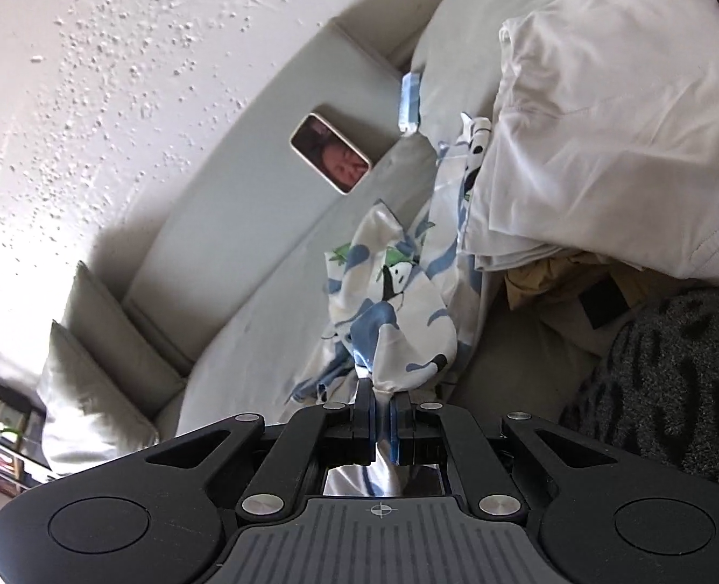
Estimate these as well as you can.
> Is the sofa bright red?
No, the sofa is a pale grey.
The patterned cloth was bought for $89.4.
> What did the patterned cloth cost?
The patterned cloth cost $89.4.
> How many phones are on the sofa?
Just one.
> How much farther off is the phone located at <330, 152> than the spot at pixel <367, 425> (mm)?
630
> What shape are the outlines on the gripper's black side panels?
Round, like circles.
